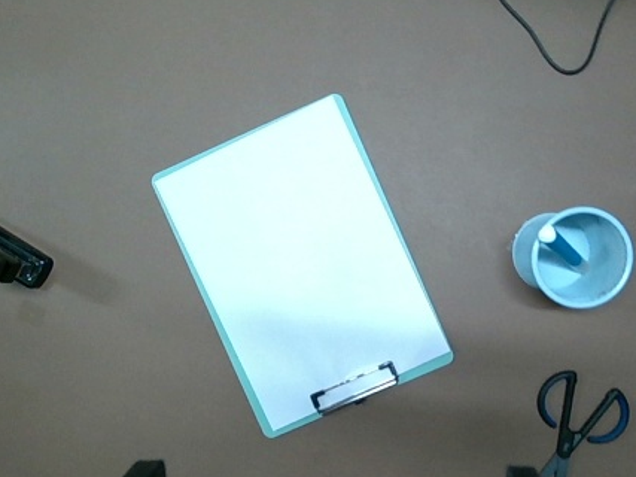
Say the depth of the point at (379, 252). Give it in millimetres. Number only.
606
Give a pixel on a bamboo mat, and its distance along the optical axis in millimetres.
Bamboo mat not found
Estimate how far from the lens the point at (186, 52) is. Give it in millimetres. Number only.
640
